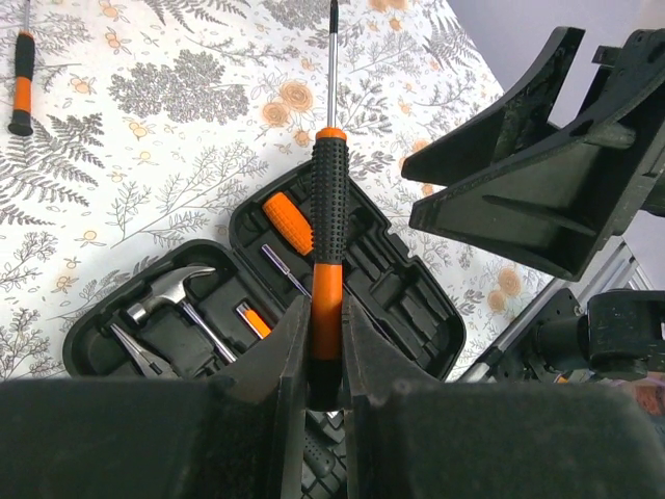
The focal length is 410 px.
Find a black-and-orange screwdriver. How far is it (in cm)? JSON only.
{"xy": [330, 151], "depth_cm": 13.5}
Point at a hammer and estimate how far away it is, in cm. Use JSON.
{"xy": [167, 288], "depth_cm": 31.6}
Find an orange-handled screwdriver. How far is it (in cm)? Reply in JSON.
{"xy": [24, 57], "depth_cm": 33.3}
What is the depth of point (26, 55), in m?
0.335
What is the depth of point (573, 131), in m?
0.163
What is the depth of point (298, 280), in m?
0.373
